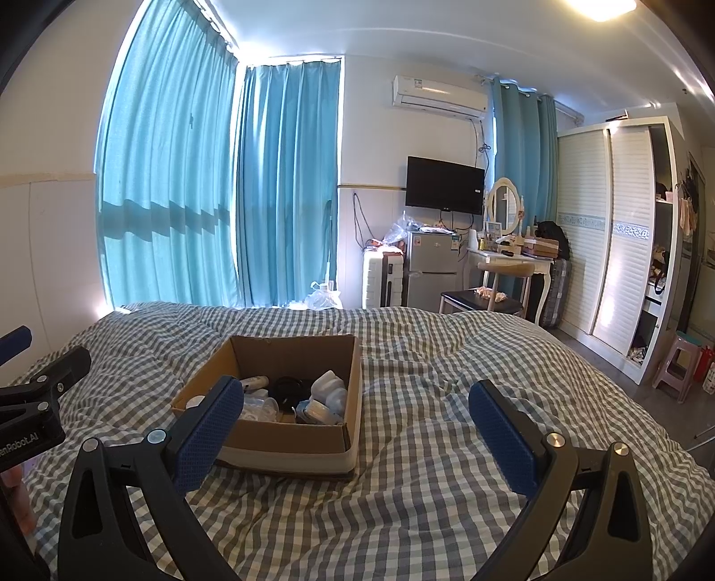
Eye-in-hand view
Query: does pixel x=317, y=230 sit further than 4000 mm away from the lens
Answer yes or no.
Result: no
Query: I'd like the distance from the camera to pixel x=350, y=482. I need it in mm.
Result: ~284 mm
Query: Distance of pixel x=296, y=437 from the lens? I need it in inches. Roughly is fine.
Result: ~10 in
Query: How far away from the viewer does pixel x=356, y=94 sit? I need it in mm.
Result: ~1937 mm
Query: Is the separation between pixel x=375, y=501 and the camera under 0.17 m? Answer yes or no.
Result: no
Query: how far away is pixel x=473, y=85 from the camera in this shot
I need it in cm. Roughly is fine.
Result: ~188 cm
